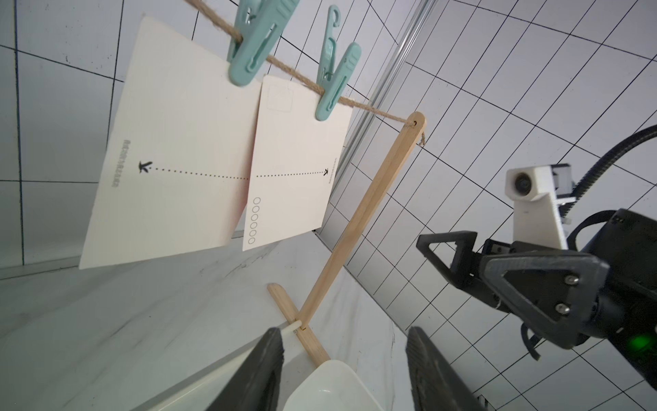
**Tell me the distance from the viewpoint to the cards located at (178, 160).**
14.3 cm

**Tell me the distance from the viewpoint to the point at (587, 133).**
47.3 cm

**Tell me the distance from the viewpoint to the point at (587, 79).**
47.1 cm

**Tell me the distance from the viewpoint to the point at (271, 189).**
20.4 cm

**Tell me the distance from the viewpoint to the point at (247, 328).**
44.2 cm

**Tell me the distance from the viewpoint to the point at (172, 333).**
37.2 cm

